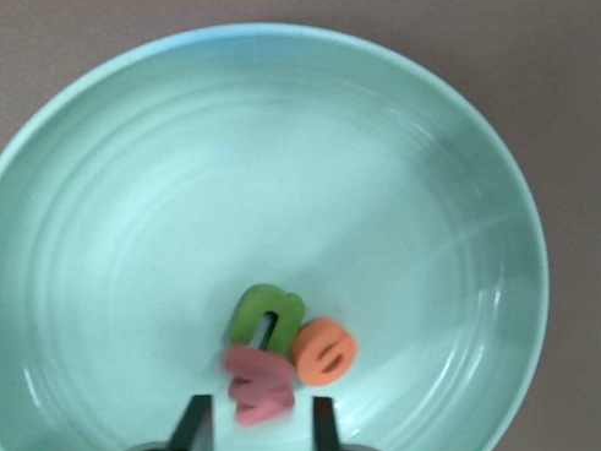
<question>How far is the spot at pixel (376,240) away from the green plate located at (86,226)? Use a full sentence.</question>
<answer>The distance of the spot at pixel (376,240) from the green plate located at (86,226) is about 10.2 cm.</answer>
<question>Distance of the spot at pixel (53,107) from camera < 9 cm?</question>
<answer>No.</answer>
